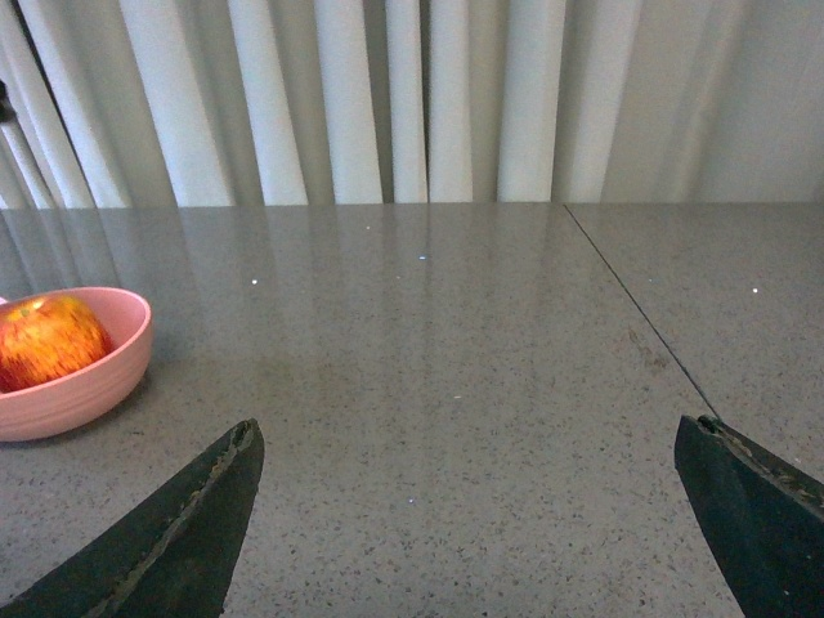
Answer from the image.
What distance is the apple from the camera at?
about 32.3cm
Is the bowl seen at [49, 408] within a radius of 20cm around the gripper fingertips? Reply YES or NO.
NO
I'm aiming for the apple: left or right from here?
left
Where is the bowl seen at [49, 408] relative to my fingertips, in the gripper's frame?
22.1cm left, then 12.6cm down, then 15.3cm forward
